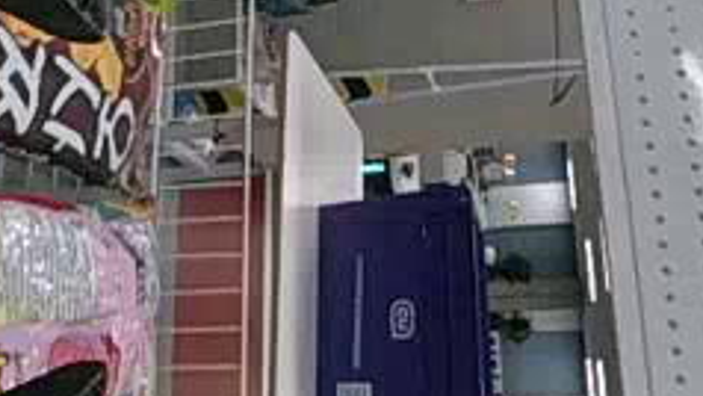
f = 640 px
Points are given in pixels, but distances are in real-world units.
The distance separating point <400, 152> and point <677, 240> is roughly 8 feet.
The camera sees point <400, 152> at a depth of 10 feet.
When point <497, 107> and point <677, 240> are compared by distance to the camera, the closer is point <677, 240>.
